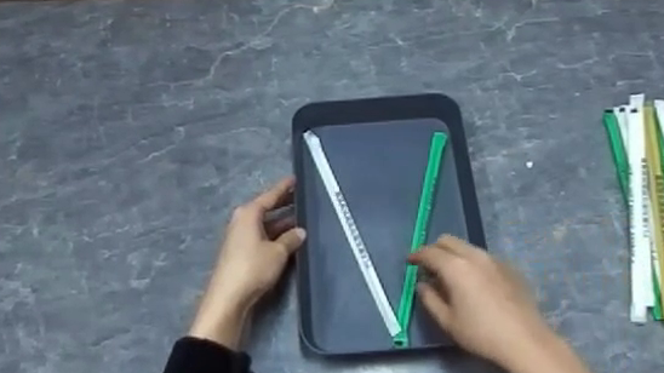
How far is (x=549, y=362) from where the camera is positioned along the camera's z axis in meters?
0.516

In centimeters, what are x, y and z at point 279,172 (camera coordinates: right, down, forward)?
(-5.9, -1.6, 73.3)

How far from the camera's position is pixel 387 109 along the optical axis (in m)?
0.716

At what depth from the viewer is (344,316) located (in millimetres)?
657

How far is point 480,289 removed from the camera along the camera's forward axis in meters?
0.547

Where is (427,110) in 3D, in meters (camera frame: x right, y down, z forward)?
(0.104, -0.084, 0.716)

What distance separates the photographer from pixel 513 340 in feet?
1.731

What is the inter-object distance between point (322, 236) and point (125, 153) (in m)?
0.249

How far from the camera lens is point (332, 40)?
803 millimetres

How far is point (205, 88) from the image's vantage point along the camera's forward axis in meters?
0.779

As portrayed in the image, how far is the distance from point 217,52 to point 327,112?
18.1 centimetres

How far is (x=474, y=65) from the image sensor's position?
0.780 metres

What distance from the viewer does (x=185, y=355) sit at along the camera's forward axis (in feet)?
1.809

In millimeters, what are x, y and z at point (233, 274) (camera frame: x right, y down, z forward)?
(-85, 75, 576)
